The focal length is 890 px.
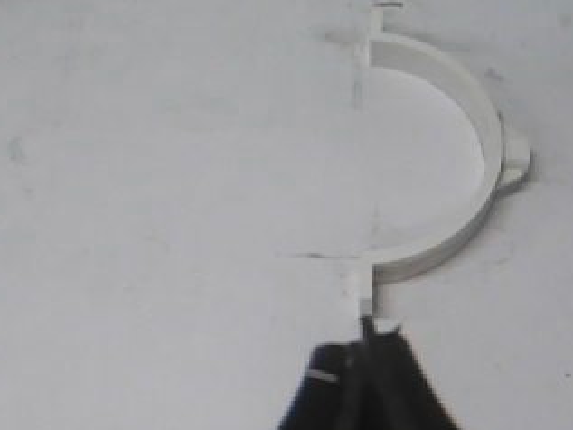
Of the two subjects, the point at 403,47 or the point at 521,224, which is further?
the point at 403,47

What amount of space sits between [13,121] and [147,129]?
0.206 ft

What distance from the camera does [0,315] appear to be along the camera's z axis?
0.381 m

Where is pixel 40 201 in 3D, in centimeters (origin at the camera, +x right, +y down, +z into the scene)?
(-10.9, -0.6, 40.6)

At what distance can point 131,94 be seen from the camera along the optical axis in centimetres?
43.1

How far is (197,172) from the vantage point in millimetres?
407

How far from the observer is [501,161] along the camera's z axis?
1.253ft

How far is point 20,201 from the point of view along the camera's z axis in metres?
0.406

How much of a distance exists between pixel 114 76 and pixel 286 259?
131 mm

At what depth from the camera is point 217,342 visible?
368 millimetres

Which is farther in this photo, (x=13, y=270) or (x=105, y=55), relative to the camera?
(x=105, y=55)

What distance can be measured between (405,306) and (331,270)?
0.115 ft

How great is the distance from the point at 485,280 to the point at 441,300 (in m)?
0.021

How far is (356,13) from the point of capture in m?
0.445

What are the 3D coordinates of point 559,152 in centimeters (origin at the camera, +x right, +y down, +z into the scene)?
(12.4, -2.8, 39.8)

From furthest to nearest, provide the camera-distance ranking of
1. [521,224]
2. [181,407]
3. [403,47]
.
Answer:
[403,47] > [521,224] > [181,407]

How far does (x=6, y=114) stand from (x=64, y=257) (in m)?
0.084

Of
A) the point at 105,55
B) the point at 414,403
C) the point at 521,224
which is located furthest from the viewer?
the point at 105,55

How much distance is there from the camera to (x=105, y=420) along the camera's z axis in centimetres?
35.7

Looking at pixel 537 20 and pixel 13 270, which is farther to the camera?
pixel 537 20

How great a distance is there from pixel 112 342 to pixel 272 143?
0.113 meters

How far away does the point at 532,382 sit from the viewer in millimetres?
349

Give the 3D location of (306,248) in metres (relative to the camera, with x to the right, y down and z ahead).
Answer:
(0.009, 0.014, 0.385)
